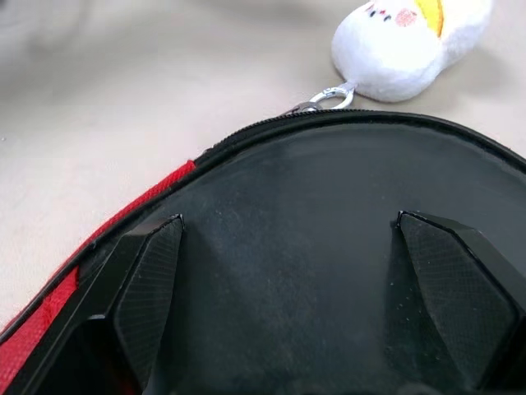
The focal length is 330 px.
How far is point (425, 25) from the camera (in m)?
0.134
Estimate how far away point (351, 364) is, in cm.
8.6
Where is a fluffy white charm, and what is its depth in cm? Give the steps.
Pixel: (393, 45)
Endpoints: (332, 51), (468, 51)
Size in the image = 468 − 332 = 136 px
True size ≈ 6.0 cm
Distance = focal length × true size ÷ size in the image = 330 × 6.0 ÷ 136 = 14.6 cm
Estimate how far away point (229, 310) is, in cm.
9.3
